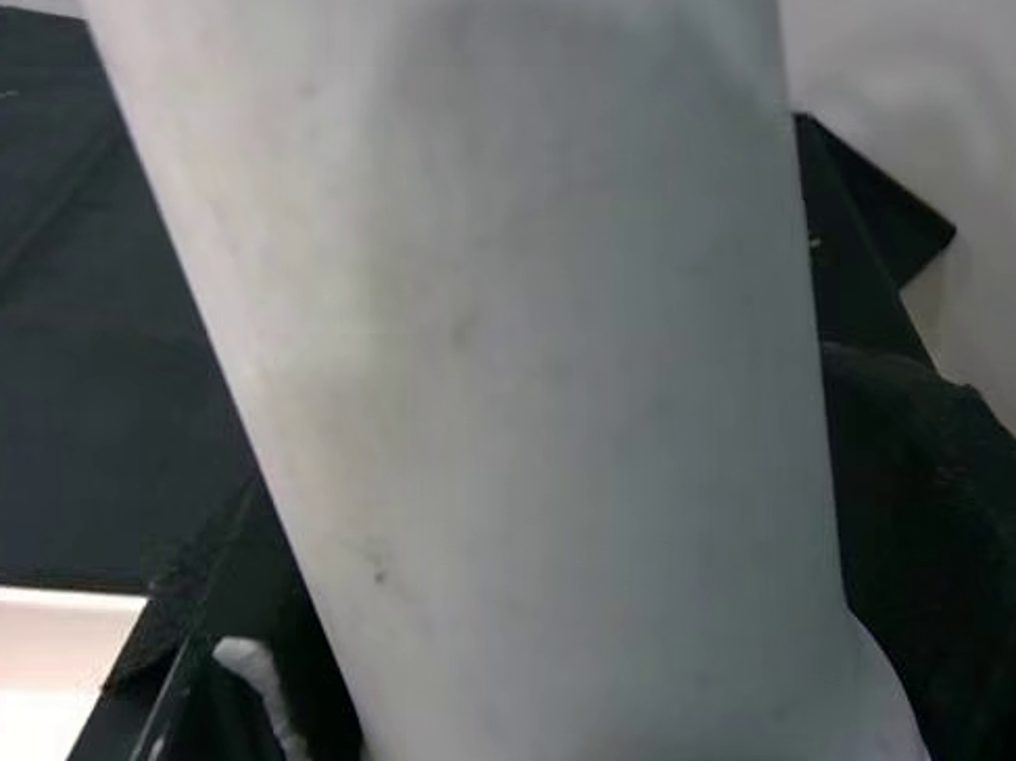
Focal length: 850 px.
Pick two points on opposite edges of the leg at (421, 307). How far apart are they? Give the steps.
Actual size ≈ 4.1 cm
Opposite edges: (213, 344), (806, 239)
Size in pixels = sqrt((806 - 213)^2 + (344 - 239)^2) = 602 px
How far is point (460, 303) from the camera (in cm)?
5.1
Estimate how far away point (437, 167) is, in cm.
5.1
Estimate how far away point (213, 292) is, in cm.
5.6
